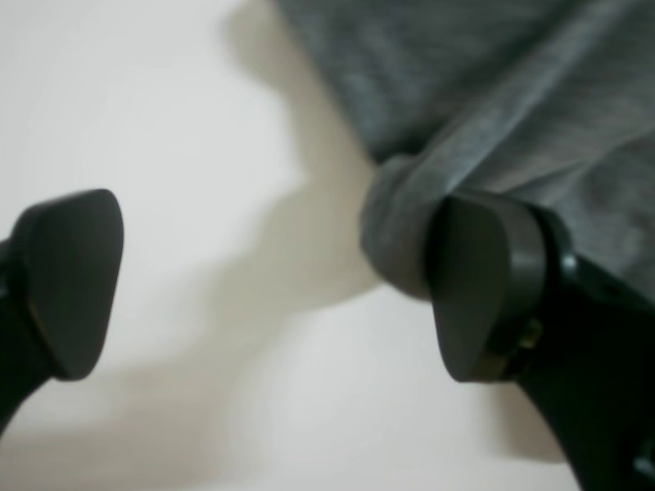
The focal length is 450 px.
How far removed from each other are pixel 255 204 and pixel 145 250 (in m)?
0.05

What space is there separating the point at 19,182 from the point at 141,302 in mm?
68

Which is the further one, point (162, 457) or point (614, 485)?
point (162, 457)

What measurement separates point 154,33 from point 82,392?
0.15m

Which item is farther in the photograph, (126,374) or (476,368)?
(126,374)

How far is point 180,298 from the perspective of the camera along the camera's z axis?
0.17 metres

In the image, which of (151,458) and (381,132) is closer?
(381,132)

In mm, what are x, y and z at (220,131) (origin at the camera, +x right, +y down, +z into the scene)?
(-37, -39, 151)

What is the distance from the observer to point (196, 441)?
0.19 m

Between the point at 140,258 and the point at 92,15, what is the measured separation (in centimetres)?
8.8

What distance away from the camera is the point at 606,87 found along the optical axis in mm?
129

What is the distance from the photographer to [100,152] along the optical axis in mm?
159

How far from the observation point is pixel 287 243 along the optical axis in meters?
0.16

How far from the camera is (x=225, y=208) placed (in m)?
0.16

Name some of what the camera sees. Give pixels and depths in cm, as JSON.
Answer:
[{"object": "t-shirt", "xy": [572, 69], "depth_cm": 12.6}]

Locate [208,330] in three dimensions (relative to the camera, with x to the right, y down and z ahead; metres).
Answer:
(-0.047, 0.034, 0.172)

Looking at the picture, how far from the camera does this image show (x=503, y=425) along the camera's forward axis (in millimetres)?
166

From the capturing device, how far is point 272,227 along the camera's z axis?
0.517ft
